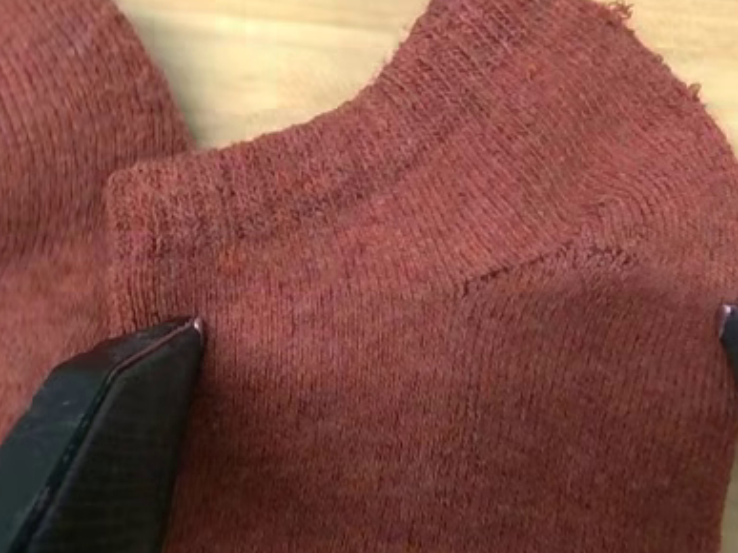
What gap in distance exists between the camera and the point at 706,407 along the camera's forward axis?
0.310 feet

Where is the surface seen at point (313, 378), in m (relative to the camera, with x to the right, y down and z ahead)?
(-0.007, 0.013, 0.099)

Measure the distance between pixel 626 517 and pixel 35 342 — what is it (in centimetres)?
8.2

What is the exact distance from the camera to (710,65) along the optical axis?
111 millimetres

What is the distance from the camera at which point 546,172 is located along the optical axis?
4.04 inches

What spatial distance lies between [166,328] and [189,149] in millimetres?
34

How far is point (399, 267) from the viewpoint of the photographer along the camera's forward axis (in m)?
0.101

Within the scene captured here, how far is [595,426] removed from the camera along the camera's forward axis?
0.317 feet

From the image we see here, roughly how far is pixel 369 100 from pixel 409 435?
50 mm

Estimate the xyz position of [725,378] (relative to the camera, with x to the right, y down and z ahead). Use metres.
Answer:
(0.046, 0.013, 0.095)

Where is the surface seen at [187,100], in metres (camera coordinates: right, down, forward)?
(-0.027, -0.027, 0.113)

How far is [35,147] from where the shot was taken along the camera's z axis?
104 mm

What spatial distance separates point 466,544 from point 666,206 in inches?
2.05

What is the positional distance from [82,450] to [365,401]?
0.127ft

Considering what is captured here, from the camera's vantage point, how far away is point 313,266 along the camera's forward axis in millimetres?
104

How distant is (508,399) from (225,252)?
43 mm

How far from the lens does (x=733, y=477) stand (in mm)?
94

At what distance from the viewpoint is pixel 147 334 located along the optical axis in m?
0.087
